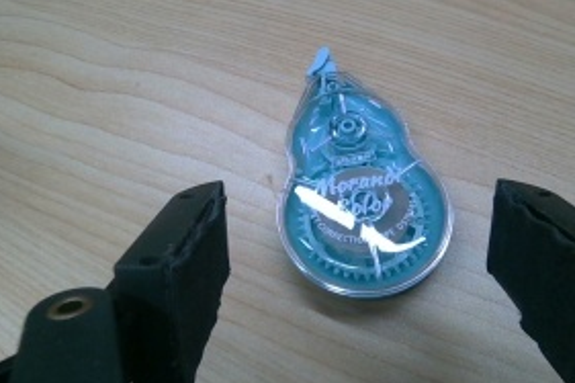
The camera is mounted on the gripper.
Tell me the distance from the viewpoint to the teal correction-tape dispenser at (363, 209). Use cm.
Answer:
It's about 12.9cm away.
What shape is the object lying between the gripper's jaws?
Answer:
Rounded, like a pear or teardrop
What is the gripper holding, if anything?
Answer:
The gripper isn't holding anything; its jaws are open.
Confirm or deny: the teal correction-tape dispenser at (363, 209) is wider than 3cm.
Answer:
yes
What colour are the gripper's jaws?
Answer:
Black
